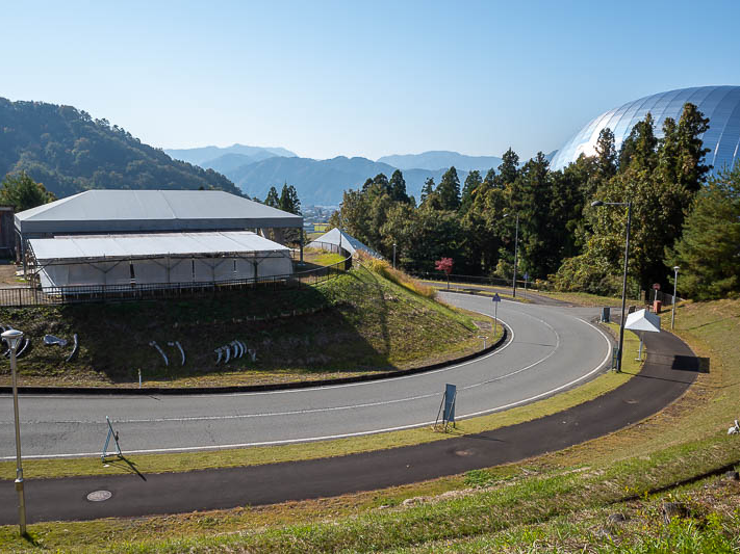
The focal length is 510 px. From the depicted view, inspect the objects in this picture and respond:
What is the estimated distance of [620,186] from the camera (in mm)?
52963

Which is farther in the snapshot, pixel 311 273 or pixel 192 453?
pixel 311 273

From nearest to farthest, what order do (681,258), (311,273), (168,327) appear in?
1. (168,327)
2. (311,273)
3. (681,258)

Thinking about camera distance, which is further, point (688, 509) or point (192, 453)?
point (192, 453)

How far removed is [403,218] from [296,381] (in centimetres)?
4862

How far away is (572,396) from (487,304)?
24.9m

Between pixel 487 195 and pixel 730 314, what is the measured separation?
43113 mm

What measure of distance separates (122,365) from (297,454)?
11193 millimetres

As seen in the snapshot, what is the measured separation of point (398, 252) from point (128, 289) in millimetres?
46101

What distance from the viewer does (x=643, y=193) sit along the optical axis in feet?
152

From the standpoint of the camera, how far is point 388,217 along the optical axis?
230 feet

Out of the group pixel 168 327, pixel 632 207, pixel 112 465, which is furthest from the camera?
pixel 632 207

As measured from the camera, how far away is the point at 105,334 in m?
23.6

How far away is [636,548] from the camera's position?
6701 mm

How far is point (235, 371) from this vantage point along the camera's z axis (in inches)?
923

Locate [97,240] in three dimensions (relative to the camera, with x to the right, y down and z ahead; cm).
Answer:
(-1475, -197, 2772)

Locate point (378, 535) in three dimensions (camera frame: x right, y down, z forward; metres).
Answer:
(0.15, 4.62, 9.12)

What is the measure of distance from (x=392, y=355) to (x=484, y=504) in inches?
657

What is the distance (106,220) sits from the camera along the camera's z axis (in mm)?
30267

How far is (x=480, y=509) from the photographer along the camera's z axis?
9.85 meters

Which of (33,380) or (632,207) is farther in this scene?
(632,207)

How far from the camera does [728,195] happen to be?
3690cm

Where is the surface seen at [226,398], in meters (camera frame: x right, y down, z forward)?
(-5.81, 4.92, 20.69)
